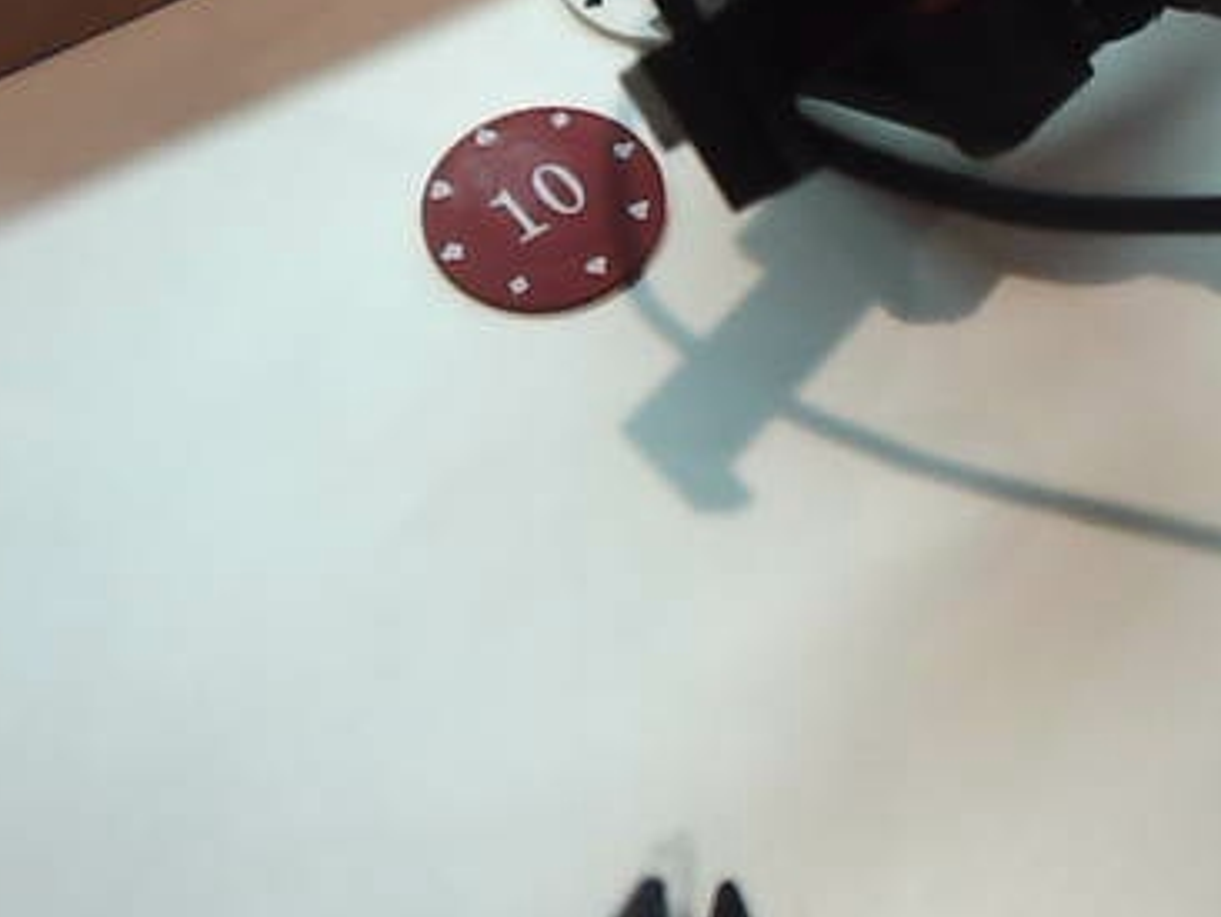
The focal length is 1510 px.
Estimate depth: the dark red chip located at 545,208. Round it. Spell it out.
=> twenty-four centimetres
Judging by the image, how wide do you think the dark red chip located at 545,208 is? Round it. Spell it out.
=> four centimetres
